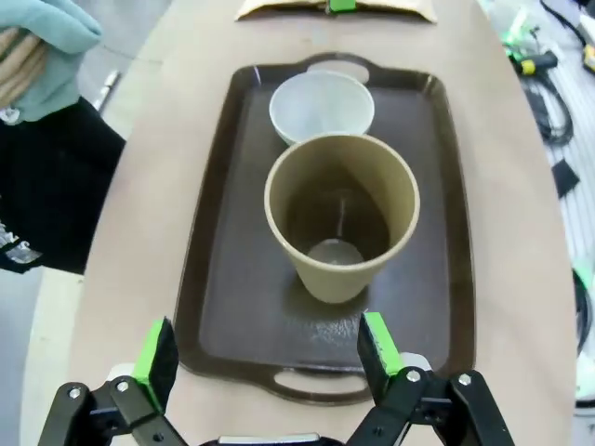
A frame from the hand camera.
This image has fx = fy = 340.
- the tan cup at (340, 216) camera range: 11.7 in.
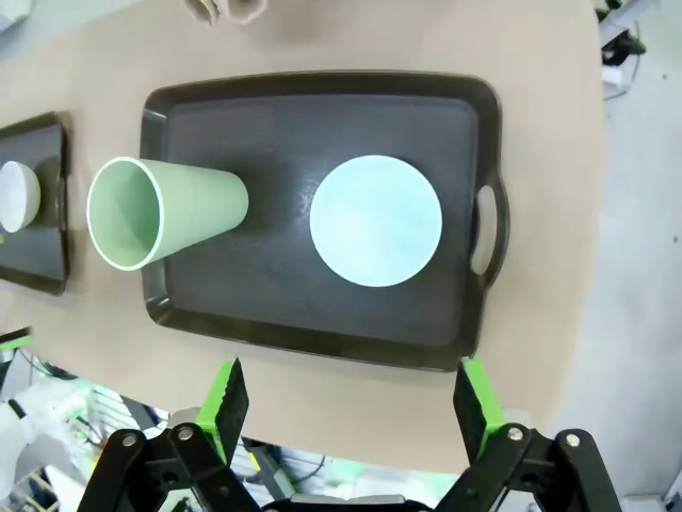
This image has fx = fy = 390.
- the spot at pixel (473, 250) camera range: 14.2 in.
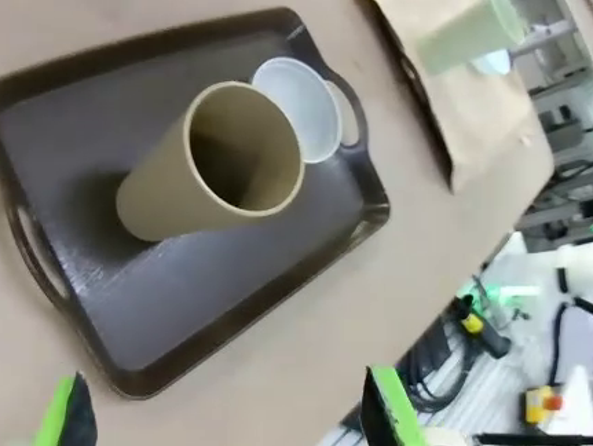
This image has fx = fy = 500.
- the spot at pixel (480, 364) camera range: 38.0 in.
